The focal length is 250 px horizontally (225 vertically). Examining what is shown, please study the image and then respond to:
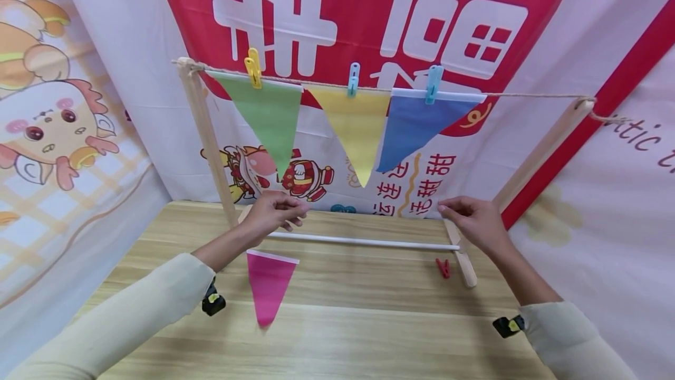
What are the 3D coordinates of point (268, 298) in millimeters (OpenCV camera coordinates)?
(-162, 263, 553)

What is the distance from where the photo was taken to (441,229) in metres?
0.76

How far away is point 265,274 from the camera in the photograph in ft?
1.96

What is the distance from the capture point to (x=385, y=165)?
1.486 feet

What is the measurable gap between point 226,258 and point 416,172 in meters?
0.48

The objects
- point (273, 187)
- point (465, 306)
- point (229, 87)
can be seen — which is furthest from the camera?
point (273, 187)

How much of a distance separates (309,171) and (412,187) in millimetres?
283

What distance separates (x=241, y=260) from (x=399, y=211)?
0.46 meters

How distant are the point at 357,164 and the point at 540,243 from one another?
0.56 metres

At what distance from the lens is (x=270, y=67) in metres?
0.51

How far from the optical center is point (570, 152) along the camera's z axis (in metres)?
0.57

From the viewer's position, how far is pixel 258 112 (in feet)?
1.35

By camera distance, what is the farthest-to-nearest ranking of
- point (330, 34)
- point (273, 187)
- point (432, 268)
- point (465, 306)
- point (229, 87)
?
point (273, 187) → point (432, 268) → point (465, 306) → point (330, 34) → point (229, 87)

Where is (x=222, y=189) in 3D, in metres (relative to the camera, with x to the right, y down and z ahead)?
(-0.252, 0.000, 0.533)

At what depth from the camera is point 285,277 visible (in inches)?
23.48

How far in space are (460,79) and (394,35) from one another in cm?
15.4

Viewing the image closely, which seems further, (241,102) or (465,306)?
(465,306)

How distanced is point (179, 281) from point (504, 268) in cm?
48.9

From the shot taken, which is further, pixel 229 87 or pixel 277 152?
pixel 277 152

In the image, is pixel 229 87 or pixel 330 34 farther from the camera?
pixel 330 34

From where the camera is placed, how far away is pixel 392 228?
74.4 centimetres

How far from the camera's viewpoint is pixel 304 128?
0.59 metres

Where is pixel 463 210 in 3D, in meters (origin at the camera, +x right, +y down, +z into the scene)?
(0.244, 0.046, 0.513)
